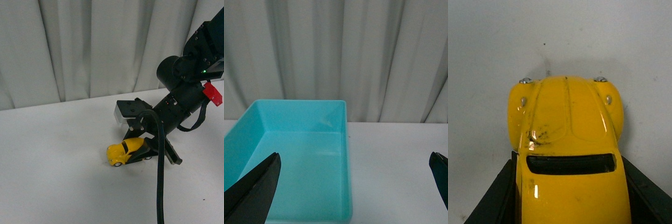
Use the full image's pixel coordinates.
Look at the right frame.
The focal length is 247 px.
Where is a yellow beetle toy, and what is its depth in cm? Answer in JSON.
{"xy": [568, 168], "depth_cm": 8.3}
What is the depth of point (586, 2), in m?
0.14
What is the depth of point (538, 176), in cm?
7.9
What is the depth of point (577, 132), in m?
0.09
